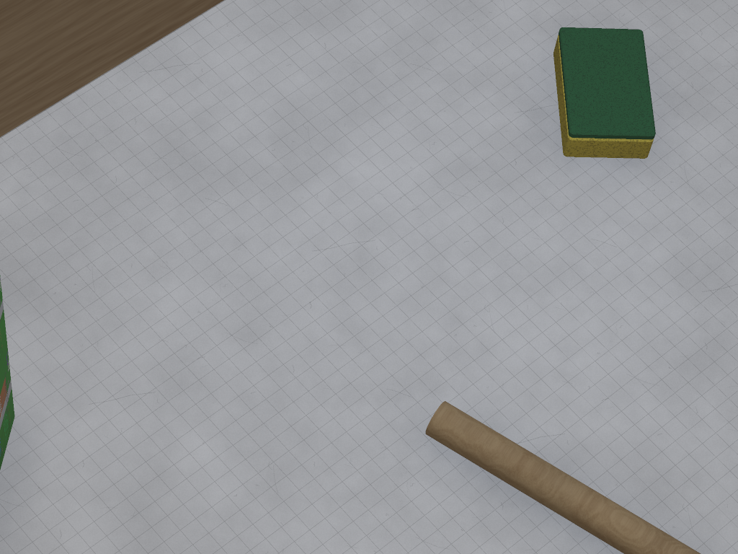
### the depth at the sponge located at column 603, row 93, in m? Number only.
1.56

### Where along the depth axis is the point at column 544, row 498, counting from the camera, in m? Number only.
1.40

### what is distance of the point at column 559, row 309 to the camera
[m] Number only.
1.49

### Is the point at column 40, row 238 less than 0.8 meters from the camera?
no

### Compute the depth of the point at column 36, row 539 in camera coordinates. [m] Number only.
1.37

